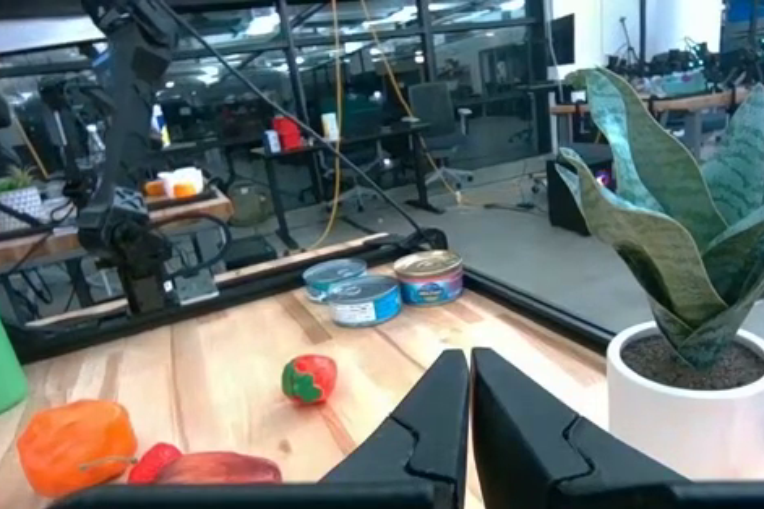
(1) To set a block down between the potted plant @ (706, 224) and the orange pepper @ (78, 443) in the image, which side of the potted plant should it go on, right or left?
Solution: left
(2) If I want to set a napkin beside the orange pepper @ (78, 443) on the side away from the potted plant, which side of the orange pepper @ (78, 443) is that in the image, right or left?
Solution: left
